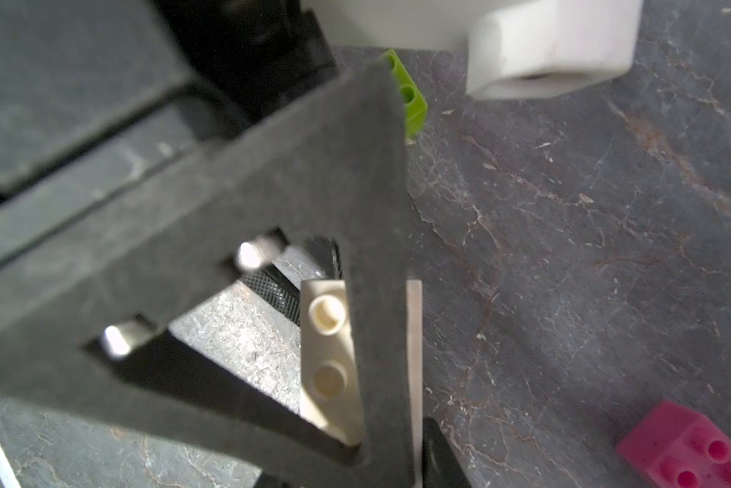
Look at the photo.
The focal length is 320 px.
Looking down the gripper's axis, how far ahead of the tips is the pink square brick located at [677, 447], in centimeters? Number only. 2.5
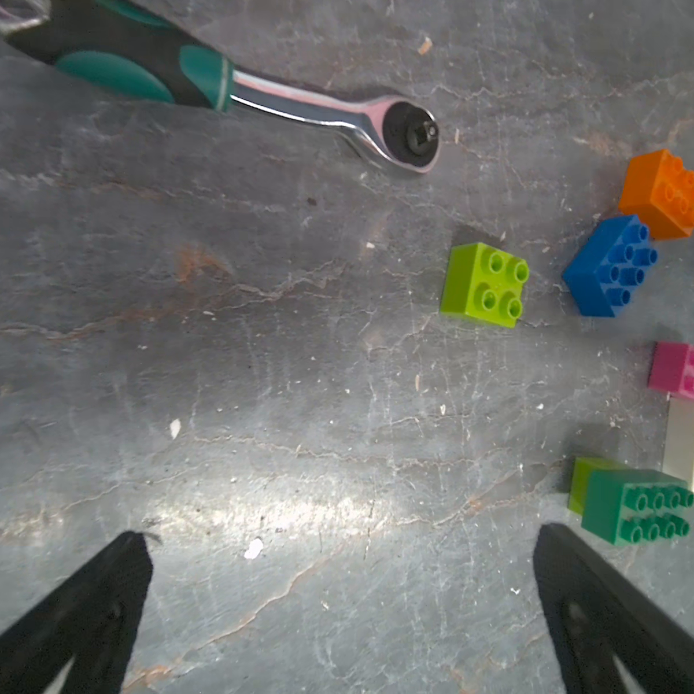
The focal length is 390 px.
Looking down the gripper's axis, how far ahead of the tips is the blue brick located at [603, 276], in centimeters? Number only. 14.2
